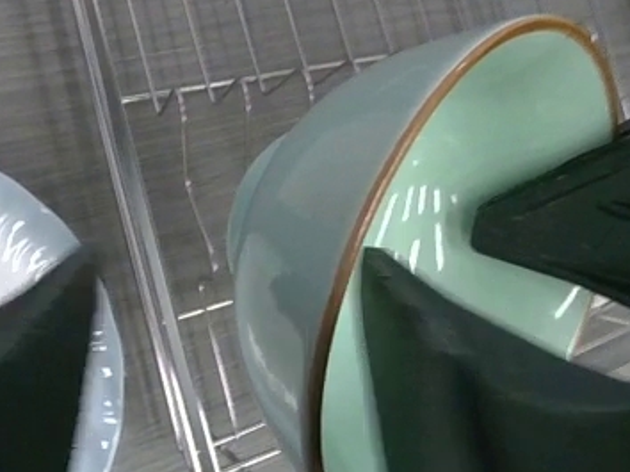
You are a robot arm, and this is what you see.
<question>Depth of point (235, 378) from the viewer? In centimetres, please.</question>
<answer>37.0 cm</answer>
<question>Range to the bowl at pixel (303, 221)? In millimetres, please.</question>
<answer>127 mm</answer>
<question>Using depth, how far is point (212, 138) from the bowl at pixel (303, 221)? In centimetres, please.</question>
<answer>26.0 cm</answer>
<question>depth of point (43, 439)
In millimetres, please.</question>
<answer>99 mm</answer>
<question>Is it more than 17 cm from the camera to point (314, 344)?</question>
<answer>nope</answer>
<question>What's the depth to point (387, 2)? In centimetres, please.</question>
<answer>44.2 cm</answer>
